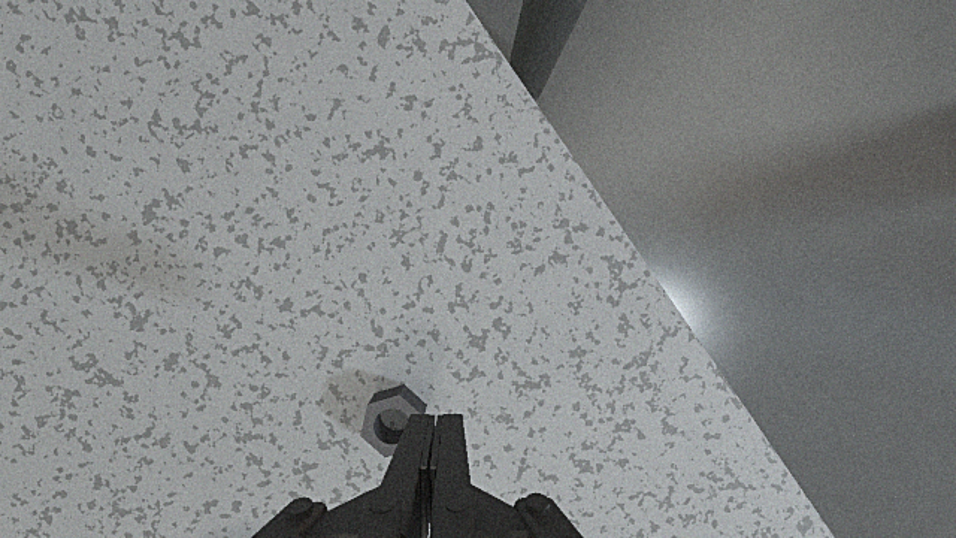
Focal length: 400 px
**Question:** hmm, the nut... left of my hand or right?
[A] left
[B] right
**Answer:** A

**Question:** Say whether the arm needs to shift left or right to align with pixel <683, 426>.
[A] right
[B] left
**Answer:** A

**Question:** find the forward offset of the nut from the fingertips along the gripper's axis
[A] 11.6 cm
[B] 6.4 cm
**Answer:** B

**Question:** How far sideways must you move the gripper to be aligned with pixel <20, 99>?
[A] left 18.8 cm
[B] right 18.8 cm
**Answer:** A

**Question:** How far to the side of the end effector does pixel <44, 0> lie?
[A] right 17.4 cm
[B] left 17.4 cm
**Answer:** B

